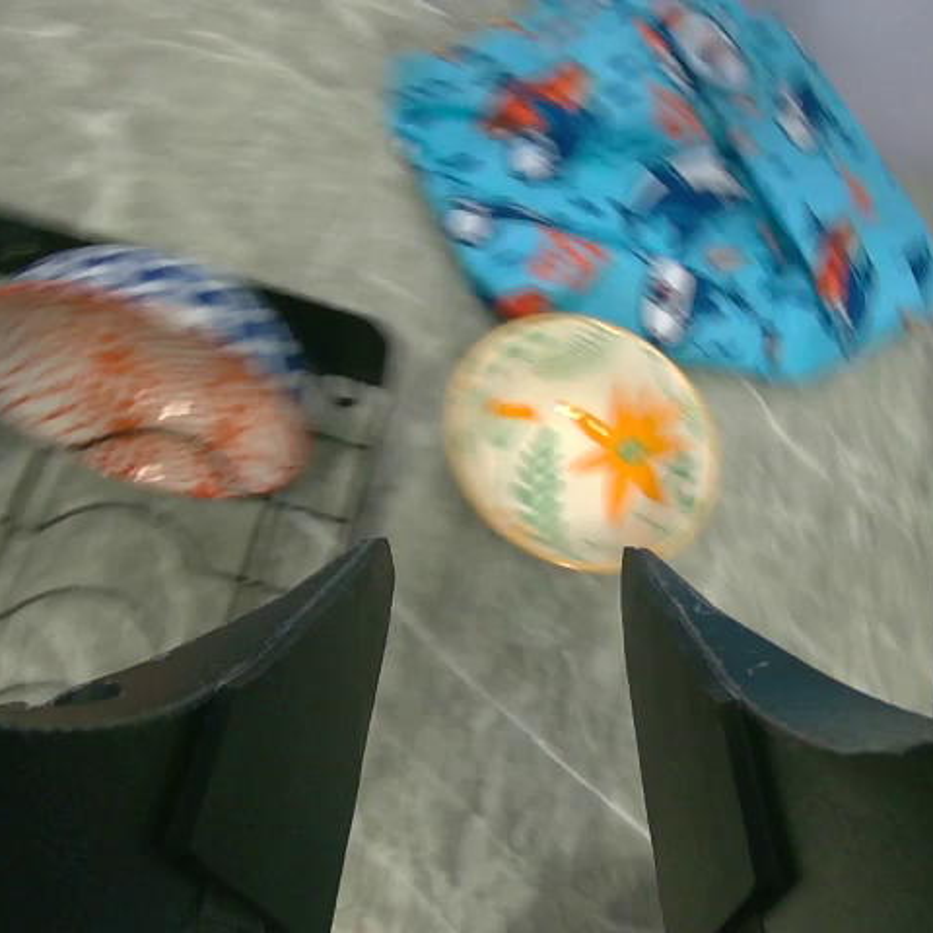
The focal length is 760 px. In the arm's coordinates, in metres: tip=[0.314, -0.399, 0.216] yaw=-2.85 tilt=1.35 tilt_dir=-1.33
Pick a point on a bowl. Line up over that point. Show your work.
Bowl: pixel (580, 438)
Going straight down, the gripper lands at: (410, 714)
Error right in the picture ≈ 0.072 m
Error up in the picture ≈ 0.136 m
Picture right, in the arm's axes = (cos(yaw), sin(yaw)) = (cos(-2.85), sin(-2.85)) = (-0.958, -0.287)
Picture up, in the arm's axes = (-sin(yaw), cos(yaw)) = (0.287, -0.958)
Move = error right · picture right + error up · picture up = 0.072 · (-0.958, -0.287) + 0.136 · (0.287, -0.958) = (-0.030, -0.151) m
Target = tip + move = (0.314, -0.399) + (-0.030, -0.151) = (0.284, -0.550) m
Distance to move = √((-0.030)² + (-0.151)²) = 0.154 m
Lined up before the move (within 0.02 m)? 0.154 ≥ 0.02, so no
